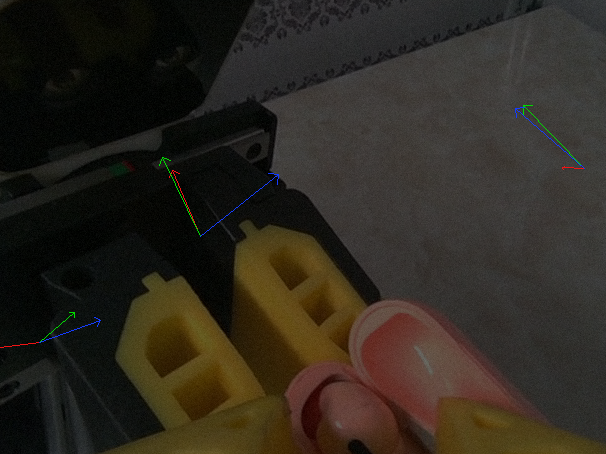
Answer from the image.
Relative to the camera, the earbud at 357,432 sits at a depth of 91 mm.
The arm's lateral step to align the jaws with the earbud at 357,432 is 1 mm left.
